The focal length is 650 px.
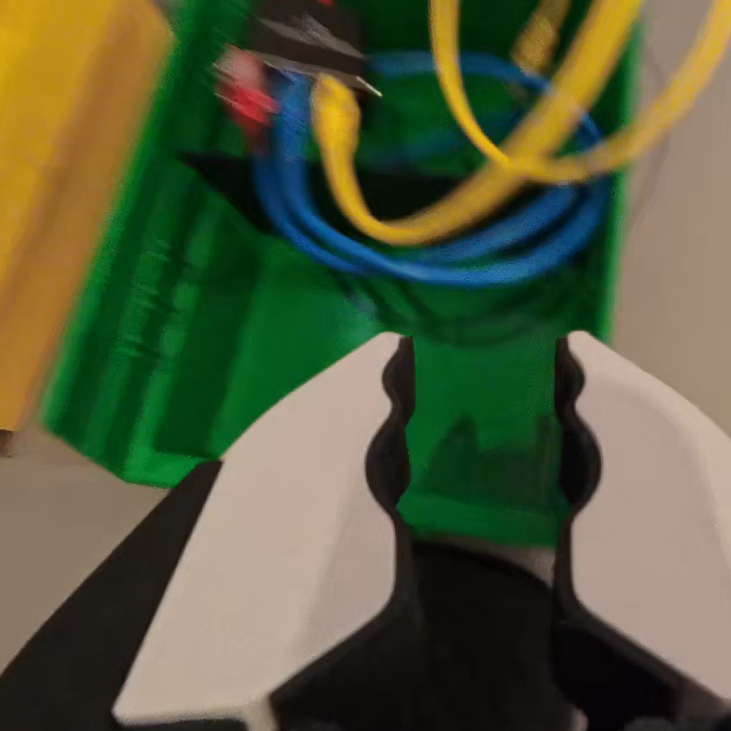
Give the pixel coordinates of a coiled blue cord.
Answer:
(430, 267)

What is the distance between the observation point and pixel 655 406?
98 mm

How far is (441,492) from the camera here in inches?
12.81

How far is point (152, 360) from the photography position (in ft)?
1.08

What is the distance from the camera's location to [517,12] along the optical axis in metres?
0.36

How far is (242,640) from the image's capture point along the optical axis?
72 mm

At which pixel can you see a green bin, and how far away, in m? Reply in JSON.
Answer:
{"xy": [135, 292], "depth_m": 0.317}

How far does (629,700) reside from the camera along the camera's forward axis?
65mm

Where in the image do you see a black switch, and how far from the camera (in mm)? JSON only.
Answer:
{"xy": [303, 31], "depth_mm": 298}

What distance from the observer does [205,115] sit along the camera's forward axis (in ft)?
1.13
